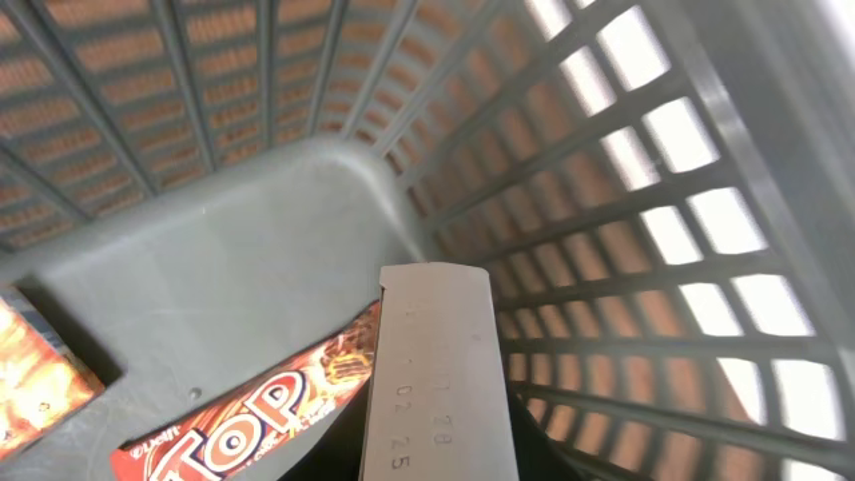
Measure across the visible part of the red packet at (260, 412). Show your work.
Actual span ≈ 4.2 cm
Edge pixels: (244, 384), (279, 445)
Apparent span = sqrt((279 - 244)^2 + (445 - 384)^2) = 70 px
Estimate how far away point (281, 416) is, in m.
0.255
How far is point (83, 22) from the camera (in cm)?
13.2
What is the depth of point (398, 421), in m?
0.071
